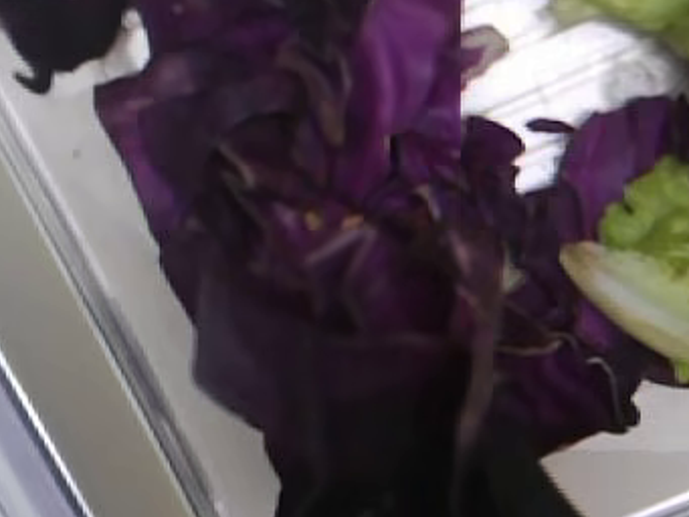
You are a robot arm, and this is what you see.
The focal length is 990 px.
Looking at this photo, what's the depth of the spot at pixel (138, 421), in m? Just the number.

0.21

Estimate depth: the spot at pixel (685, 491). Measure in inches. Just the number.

8

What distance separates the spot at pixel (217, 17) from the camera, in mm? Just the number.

175

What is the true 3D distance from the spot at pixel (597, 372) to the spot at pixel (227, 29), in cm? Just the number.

9

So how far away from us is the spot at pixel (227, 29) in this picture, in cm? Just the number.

18

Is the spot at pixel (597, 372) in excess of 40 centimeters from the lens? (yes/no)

no

